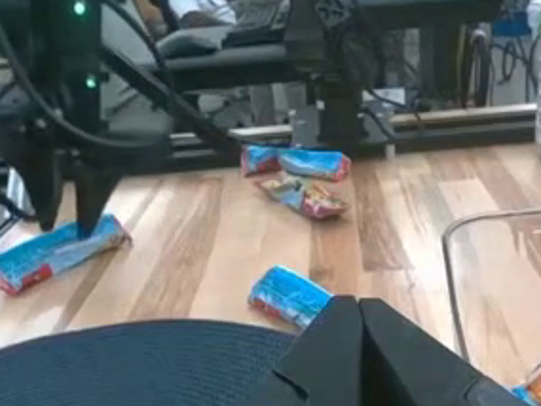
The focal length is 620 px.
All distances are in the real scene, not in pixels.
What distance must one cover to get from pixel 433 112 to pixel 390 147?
12.5 centimetres

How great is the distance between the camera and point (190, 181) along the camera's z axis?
735mm

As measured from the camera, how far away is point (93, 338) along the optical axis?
43.1 centimetres

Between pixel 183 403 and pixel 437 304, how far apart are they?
7.31 inches

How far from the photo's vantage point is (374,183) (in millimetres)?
655

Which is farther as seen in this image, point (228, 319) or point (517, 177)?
point (517, 177)

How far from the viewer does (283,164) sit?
2.288 ft

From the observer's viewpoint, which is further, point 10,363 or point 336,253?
point 336,253

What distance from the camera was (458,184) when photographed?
2.040ft

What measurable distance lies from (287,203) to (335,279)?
6.26 inches

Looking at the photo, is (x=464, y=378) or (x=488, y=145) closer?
(x=464, y=378)

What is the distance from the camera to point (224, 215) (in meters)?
0.62

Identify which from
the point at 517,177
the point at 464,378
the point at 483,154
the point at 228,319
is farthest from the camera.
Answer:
the point at 483,154

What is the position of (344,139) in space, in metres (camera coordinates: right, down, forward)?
(0.089, -0.075, 0.734)

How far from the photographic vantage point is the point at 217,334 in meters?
0.41

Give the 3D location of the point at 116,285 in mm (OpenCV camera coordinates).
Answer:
(-124, 67, 506)

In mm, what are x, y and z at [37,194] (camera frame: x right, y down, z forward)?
(-200, -7, 540)

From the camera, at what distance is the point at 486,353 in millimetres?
365

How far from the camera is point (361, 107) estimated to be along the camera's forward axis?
28.93 inches

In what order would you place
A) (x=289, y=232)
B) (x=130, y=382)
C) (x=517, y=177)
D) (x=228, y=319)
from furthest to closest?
1. (x=517, y=177)
2. (x=289, y=232)
3. (x=228, y=319)
4. (x=130, y=382)

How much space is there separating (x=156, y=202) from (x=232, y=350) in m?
0.32

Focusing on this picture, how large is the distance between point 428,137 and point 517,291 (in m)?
0.34

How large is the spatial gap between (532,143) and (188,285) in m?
0.46
